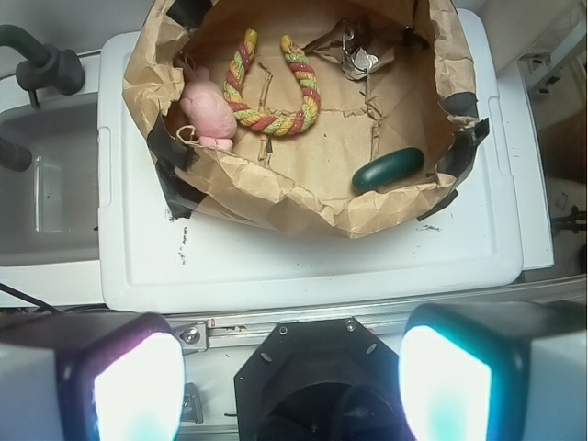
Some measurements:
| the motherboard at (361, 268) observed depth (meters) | not in view |
| estimated depth of pixel (320, 93) (meters) | 0.292 |
| pixel of the white plastic worktop | (303, 262) |
